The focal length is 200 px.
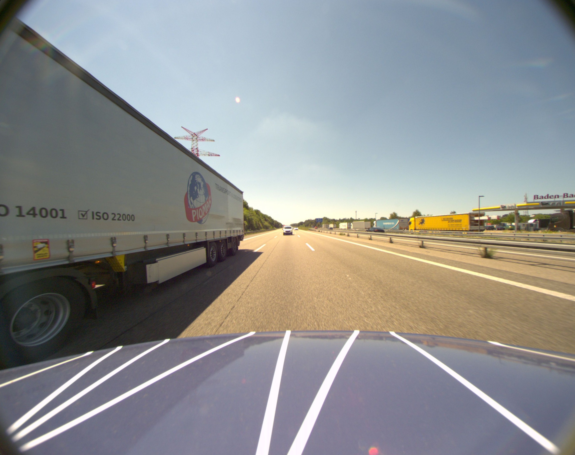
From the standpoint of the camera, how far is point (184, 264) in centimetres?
592

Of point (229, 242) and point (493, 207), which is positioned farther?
point (493, 207)

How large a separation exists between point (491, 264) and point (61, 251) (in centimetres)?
1182

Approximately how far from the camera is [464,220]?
3402 cm

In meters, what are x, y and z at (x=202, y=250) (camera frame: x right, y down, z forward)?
(-3.22, 0.77, 7.57)

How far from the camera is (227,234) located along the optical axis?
32.6ft

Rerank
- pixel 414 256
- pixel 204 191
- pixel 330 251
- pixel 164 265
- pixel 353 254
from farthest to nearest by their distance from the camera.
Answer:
pixel 330 251 > pixel 353 254 > pixel 414 256 > pixel 204 191 > pixel 164 265

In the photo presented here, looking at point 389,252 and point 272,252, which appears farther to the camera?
point 272,252

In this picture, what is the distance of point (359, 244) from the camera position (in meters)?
15.8

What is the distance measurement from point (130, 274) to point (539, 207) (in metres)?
63.9

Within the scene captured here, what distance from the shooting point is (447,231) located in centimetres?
3405

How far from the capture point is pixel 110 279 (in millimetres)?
4491

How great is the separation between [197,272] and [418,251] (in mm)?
11434

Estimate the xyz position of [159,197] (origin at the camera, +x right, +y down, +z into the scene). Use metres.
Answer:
(-3.11, -0.77, 4.86)

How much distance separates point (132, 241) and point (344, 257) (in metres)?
8.76

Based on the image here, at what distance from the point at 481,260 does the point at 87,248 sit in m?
12.3

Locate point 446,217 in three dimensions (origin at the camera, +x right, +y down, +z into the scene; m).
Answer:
(29.49, -2.29, 37.72)

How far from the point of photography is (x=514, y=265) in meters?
7.25

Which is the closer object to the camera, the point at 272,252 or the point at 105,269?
the point at 105,269

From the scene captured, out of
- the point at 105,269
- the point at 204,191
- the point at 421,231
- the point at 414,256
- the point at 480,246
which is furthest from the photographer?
the point at 421,231

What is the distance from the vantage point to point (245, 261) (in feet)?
32.7

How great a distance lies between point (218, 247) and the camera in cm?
913

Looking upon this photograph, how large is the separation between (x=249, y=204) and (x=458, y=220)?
210ft
